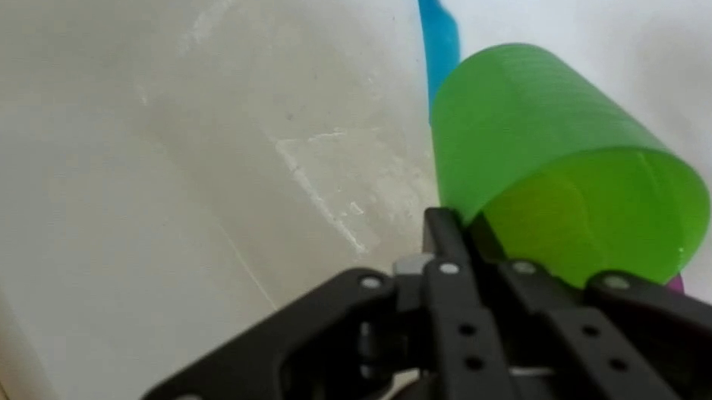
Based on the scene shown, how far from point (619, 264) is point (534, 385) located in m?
0.112

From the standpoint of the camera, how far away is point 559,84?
17.2 centimetres

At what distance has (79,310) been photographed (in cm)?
34.2

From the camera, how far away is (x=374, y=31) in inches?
14.83

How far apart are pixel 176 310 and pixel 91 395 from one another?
0.247 feet

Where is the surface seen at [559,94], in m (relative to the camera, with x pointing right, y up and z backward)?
(0.061, 0.032, -0.166)

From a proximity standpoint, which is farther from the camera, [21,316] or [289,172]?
[289,172]

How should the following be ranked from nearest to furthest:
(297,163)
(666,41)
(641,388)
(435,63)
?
1. (641,388)
2. (666,41)
3. (435,63)
4. (297,163)

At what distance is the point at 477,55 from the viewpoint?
20.5 cm

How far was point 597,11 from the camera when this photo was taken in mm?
325

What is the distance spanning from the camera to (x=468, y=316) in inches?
4.03

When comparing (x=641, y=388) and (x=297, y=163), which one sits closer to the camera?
(x=641, y=388)

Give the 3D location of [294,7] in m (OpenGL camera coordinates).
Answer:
(-0.044, 0.138, -0.397)

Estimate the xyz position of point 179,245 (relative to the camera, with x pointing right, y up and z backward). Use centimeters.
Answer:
(-12.9, -3.3, -40.5)

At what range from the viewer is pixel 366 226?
386 mm

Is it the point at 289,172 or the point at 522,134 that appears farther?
the point at 289,172

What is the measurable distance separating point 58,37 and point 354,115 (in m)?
0.211

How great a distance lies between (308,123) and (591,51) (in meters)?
0.189

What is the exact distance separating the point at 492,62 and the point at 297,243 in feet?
0.792

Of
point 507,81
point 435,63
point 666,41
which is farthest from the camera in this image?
point 435,63

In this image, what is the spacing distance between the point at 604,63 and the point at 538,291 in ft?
0.830

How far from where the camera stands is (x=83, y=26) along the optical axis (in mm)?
385

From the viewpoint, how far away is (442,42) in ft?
1.172
